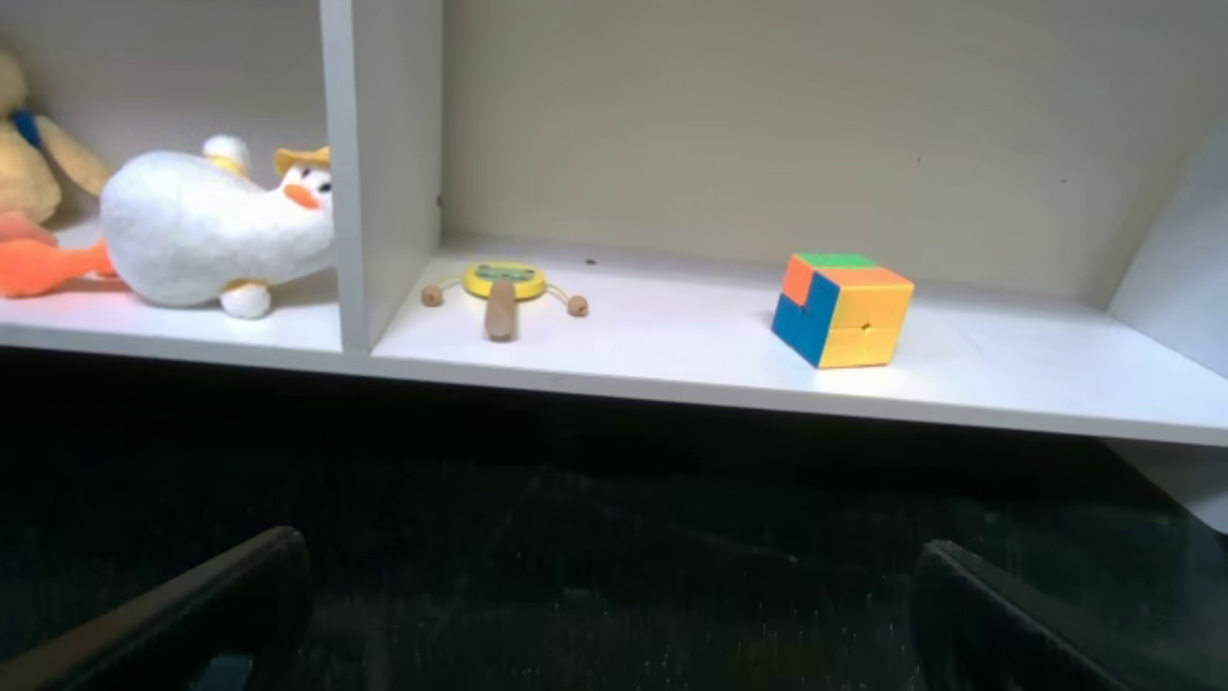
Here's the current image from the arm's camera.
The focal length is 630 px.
What's the actual width across the colour cube at (841, 308)? Use cm. Use a full sentence.
Answer:
The colour cube at (841, 308) is roughly 7.2 centimetres across.
How far is the small wooden rattle drum at (501, 298) from where the picture was taken? Use cm. Use a full sentence.
Answer:
The depth of the small wooden rattle drum at (501, 298) is 38.5 centimetres.
What's the distance to the colour cube at (841, 308) from the camera position? Use cm. Use a full sentence.
Answer:
From the viewpoint of this photo, the colour cube at (841, 308) is 35.0 centimetres away.
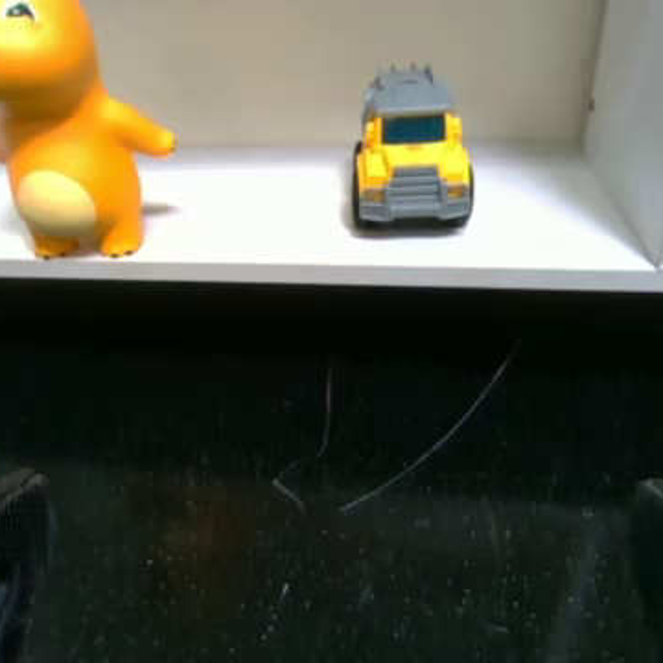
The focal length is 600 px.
What's the actual width across the toy truck at (411, 148)? Use cm. Use a full sentence.
Answer:
The toy truck at (411, 148) is roughly 5.5 centimetres across.
How far is the toy truck at (411, 148) from where the picture was taken? Use cm. Use a full sentence.
Answer:
The depth of the toy truck at (411, 148) is 30.6 centimetres.
